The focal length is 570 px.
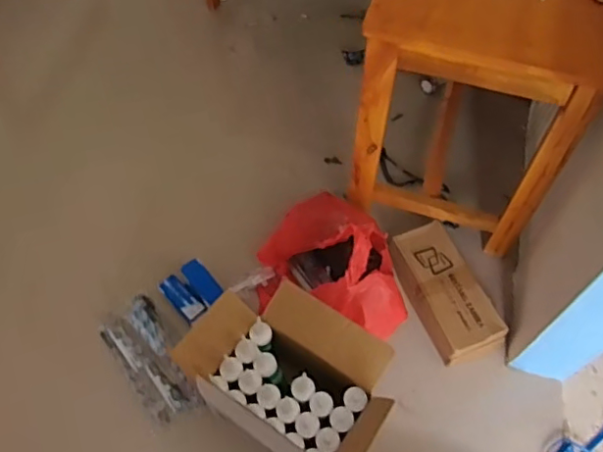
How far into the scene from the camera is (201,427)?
141.0 cm

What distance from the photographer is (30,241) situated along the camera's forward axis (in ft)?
4.969

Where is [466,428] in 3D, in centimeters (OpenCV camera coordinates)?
(42.2, 51.5, 148.7)

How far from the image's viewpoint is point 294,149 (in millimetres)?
1761

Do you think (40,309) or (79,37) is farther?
(79,37)

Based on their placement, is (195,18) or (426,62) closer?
(426,62)

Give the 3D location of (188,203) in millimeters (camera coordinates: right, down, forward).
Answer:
(-327, -69, 1670)

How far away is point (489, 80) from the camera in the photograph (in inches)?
43.33

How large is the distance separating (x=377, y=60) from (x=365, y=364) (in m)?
0.651

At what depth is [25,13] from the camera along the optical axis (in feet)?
7.575

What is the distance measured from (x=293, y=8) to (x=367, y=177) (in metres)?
1.045

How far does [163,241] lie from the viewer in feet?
5.391

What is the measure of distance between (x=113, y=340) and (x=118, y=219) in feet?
1.092

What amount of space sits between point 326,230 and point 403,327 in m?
0.336

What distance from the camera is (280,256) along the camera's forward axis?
1.554 meters

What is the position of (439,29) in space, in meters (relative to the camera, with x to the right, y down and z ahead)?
(0.273, -0.388, 1.094)

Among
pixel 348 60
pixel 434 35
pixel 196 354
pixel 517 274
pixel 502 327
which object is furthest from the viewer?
pixel 348 60

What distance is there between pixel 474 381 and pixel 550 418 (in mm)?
199

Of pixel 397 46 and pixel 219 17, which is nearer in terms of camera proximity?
pixel 397 46

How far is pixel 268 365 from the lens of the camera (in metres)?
1.260

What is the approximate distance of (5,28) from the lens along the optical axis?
2.250m

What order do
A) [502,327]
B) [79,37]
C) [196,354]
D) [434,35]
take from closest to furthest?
1. [434,35]
2. [196,354]
3. [502,327]
4. [79,37]

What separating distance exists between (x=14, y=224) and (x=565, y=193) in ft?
4.481
